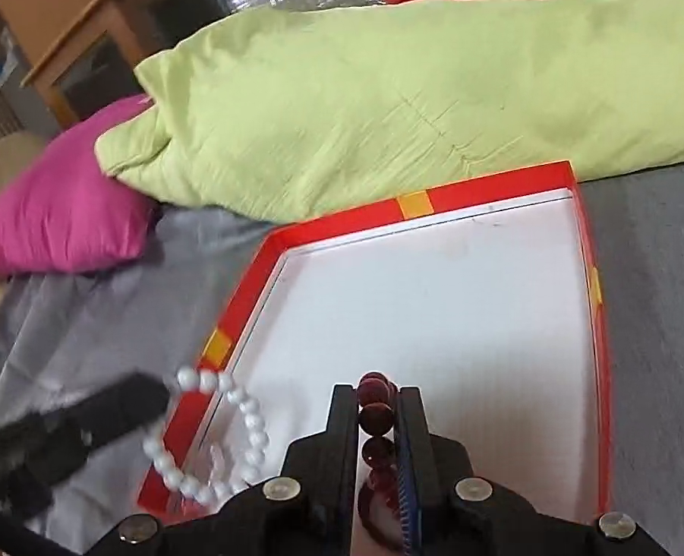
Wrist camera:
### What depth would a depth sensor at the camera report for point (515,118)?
33.0cm.

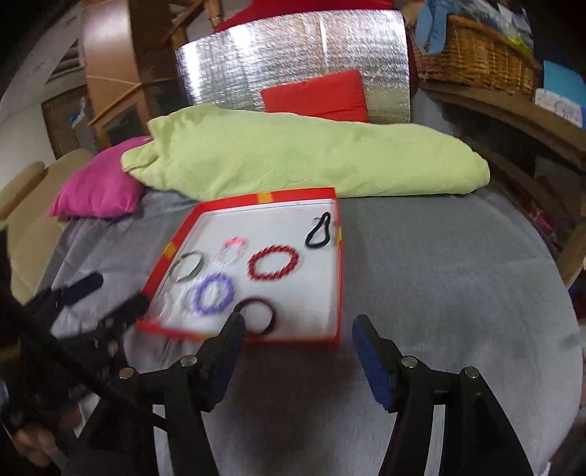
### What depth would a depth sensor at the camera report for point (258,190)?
42.6cm.

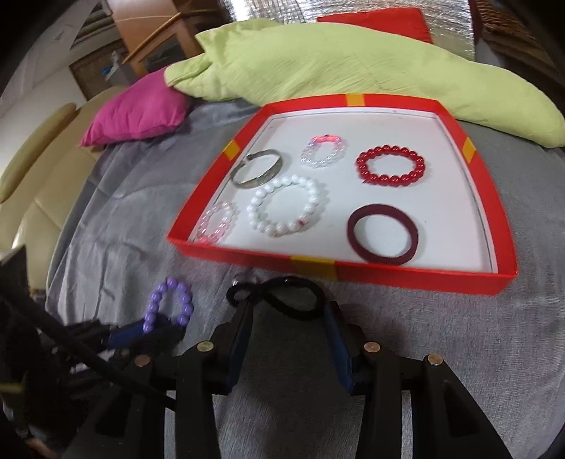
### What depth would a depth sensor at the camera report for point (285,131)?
27.1cm.

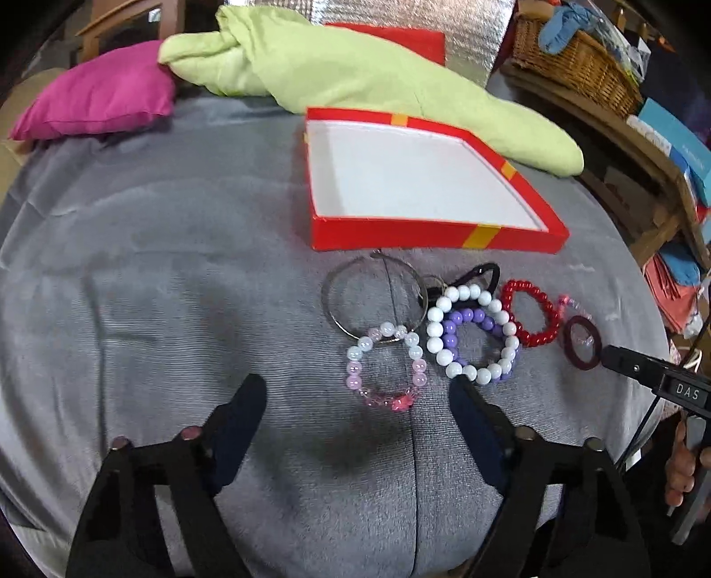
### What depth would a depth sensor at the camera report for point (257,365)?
14.0cm.

